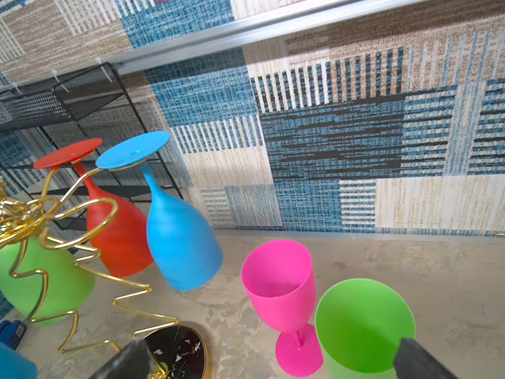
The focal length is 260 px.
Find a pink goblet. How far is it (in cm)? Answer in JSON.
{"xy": [277, 272], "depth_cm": 33.9}
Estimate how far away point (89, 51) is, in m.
0.505
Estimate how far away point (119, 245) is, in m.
0.351
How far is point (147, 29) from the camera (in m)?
0.449
